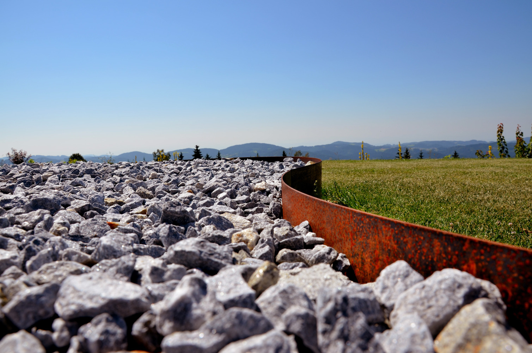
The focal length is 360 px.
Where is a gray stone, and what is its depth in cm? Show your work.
Pixel: (438, 298)
Opposite edges: (390, 316), (478, 282)
Span in pixels = sqrt((478 - 390)^2 + (316 - 282)^2) = 94 px
True span: about 8.0 cm
Depth = focal length * true span / span in pixels = 360 * 8.0 / 94 = 30.6 cm
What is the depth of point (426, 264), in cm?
33.5
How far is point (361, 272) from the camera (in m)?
0.376
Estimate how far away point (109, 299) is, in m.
0.303
